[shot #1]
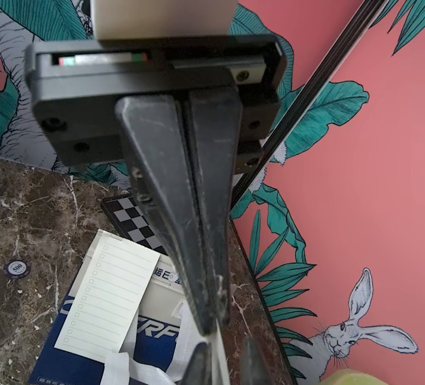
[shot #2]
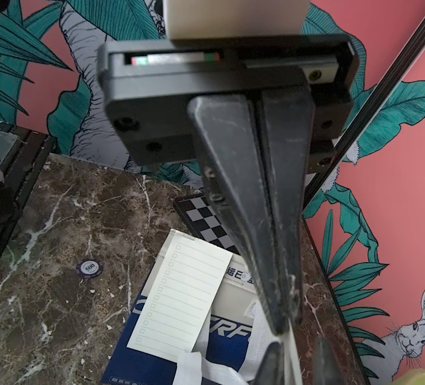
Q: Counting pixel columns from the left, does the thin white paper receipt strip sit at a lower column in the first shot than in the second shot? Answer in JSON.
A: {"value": "yes"}
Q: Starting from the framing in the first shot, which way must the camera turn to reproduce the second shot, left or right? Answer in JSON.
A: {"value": "left"}
